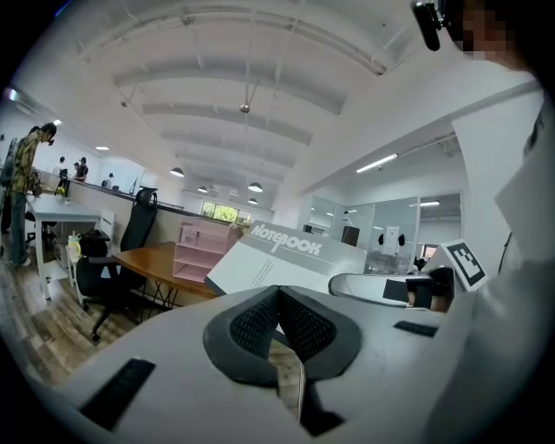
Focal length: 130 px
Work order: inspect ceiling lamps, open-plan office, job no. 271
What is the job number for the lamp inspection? The job number is 271.
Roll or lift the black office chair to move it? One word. Roll
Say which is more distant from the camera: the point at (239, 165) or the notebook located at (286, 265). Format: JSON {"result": "point at (239, 165)"}
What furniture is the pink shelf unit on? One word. Desk
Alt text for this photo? A fisheye view from a gripper shows a bright open office with desks, chairs and people in the background.
